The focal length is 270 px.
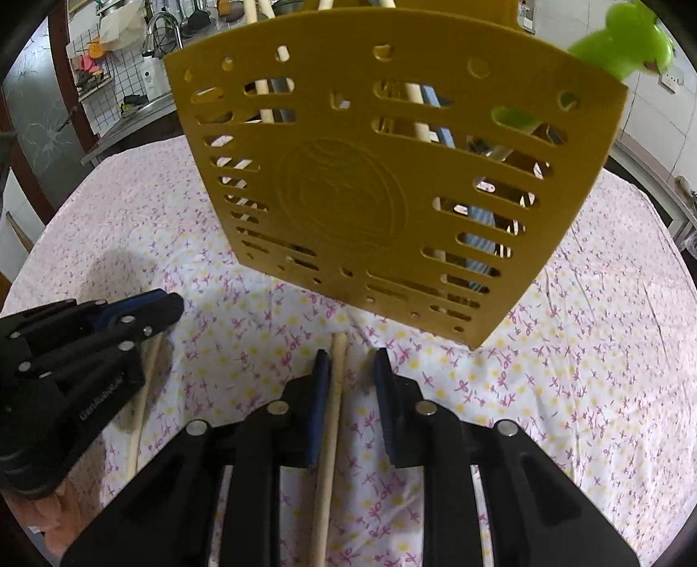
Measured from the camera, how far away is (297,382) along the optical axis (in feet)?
0.325

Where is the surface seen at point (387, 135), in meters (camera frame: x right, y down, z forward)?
(0.010, -0.041, 0.066)

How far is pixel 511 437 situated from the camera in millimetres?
62

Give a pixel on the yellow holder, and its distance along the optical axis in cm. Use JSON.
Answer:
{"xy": [385, 182], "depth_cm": 7.9}

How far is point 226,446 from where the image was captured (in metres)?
0.068

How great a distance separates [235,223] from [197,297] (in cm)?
5.3

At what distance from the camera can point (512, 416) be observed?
10.2 cm

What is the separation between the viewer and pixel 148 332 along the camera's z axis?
0.107 metres

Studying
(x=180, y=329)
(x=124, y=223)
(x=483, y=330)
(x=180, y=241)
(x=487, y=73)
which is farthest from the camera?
(x=124, y=223)

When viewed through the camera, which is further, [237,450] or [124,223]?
[124,223]

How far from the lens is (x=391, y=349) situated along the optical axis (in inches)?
4.98

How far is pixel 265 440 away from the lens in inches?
2.60

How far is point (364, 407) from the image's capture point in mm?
111

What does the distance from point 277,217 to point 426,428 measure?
0.326 ft

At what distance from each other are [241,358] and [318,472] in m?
0.066

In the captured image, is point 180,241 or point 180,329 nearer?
point 180,329

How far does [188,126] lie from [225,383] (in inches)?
4.70

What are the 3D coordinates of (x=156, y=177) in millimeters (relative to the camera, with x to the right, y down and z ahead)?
(-225, -125, 241)

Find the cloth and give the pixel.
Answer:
(614, 350)
